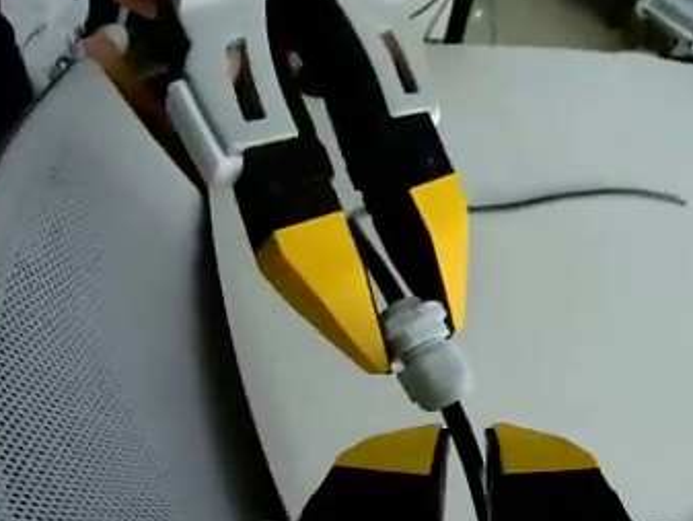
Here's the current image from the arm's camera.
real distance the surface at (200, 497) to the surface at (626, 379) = 31 centimetres.
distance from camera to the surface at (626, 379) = 28 centimetres.
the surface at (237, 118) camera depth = 11 centimetres.
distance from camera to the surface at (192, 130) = 11 centimetres.
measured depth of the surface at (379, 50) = 13 centimetres.
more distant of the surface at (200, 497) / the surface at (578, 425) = The surface at (578, 425).
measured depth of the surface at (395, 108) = 13 centimetres.
